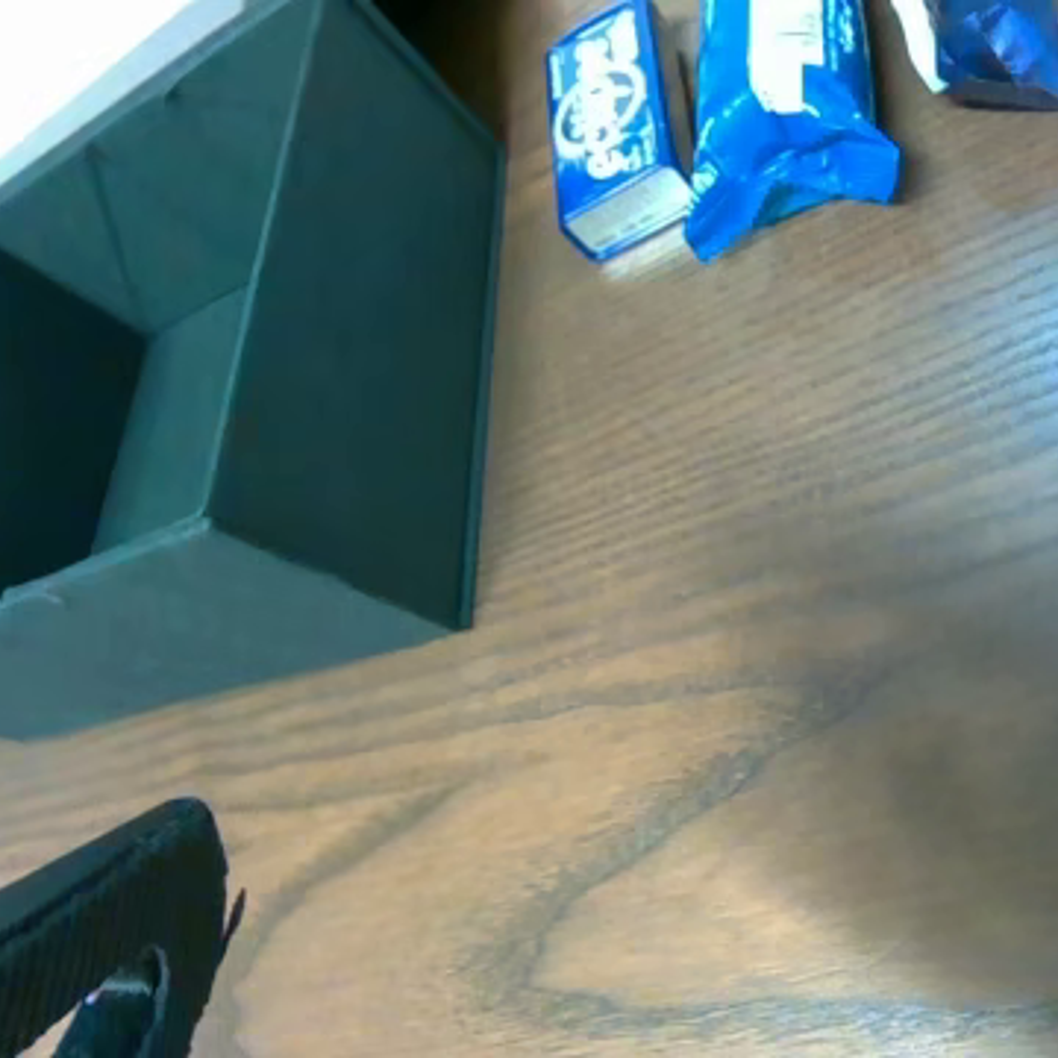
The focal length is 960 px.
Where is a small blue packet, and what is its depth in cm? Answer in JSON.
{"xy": [794, 151], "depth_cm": 22.5}
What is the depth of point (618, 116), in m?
0.271
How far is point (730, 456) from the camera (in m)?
0.232
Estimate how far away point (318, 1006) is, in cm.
23.0
